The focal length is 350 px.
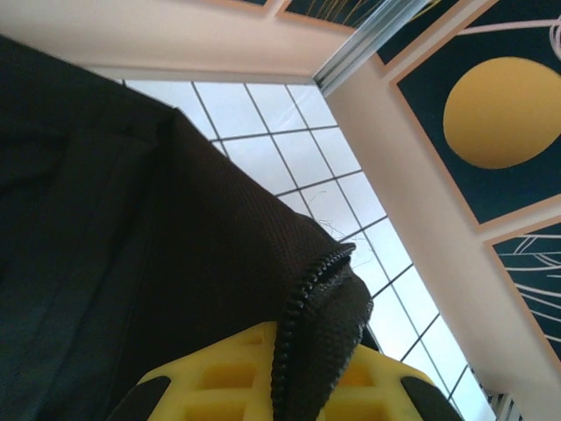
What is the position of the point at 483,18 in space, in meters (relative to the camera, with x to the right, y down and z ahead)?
(0.328, -0.311, 0.551)

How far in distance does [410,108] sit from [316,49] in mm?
211

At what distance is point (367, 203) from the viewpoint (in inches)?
25.17

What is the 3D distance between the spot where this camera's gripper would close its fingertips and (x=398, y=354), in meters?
0.498

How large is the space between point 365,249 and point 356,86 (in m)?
0.357

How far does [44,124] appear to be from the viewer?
32.8 centimetres

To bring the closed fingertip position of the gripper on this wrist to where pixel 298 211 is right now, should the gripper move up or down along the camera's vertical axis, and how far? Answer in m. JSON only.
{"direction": "up", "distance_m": 0.035}

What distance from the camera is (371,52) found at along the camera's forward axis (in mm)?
678

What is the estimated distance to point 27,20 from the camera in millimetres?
336

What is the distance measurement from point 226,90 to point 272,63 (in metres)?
0.135

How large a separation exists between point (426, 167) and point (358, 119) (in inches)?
6.85

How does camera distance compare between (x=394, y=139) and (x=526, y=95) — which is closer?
(x=526, y=95)

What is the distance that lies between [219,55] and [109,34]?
172 mm

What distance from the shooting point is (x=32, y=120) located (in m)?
0.324

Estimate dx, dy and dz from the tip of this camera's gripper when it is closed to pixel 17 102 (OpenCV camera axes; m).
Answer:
(-0.243, -0.136, 0.223)

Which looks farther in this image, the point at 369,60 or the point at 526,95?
the point at 369,60

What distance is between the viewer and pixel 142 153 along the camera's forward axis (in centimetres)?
34.7

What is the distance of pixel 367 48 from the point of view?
67.4 cm

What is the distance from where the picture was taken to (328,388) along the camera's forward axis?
5.8 centimetres

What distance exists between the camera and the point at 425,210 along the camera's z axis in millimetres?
684

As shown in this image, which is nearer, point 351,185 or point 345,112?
point 351,185

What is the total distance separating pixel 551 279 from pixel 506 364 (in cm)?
19.1

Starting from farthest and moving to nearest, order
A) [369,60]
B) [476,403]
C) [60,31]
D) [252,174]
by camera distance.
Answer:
[369,60], [476,403], [252,174], [60,31]

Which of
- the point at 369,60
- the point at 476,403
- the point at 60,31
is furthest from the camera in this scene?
the point at 369,60

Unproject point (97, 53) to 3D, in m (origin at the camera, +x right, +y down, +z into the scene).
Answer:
(-0.217, -0.189, 0.410)

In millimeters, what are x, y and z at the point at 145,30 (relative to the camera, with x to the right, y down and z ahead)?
(-161, -221, 416)

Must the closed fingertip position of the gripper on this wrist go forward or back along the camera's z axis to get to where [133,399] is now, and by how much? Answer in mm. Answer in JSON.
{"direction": "back", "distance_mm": 36}
